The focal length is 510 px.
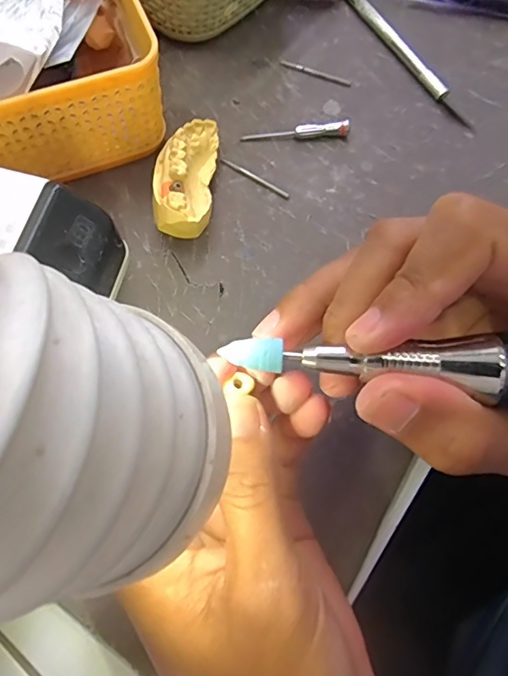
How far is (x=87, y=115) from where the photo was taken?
21.9cm

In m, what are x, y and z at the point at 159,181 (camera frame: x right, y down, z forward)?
(-0.046, -0.076, 0.237)

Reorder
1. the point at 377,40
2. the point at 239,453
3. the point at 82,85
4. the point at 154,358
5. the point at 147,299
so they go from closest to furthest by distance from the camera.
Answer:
the point at 154,358 → the point at 239,453 → the point at 82,85 → the point at 147,299 → the point at 377,40

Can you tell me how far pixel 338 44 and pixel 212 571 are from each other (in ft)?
0.968

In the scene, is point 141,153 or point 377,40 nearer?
point 141,153

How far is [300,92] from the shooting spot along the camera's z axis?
0.288 metres

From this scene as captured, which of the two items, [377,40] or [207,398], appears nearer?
[207,398]

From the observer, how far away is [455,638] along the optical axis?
0.420m

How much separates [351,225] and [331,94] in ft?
0.289

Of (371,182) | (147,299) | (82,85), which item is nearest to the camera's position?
(82,85)

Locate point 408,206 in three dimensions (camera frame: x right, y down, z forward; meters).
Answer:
(0.082, -0.072, 0.274)

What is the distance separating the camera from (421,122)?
0.289m

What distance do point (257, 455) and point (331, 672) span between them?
0.056 m

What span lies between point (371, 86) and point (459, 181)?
0.077 m

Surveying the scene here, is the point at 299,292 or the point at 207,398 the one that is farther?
the point at 299,292

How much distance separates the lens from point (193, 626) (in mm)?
157

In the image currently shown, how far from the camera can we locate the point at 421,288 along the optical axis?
13.8cm

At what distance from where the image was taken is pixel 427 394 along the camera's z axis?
0.140 meters

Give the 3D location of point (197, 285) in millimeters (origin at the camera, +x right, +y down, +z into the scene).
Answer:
(-28, -26, 244)

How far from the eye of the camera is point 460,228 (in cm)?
13.1

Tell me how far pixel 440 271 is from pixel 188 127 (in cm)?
16.3

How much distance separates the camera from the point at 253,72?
0.290 metres

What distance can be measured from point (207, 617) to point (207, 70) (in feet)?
0.895
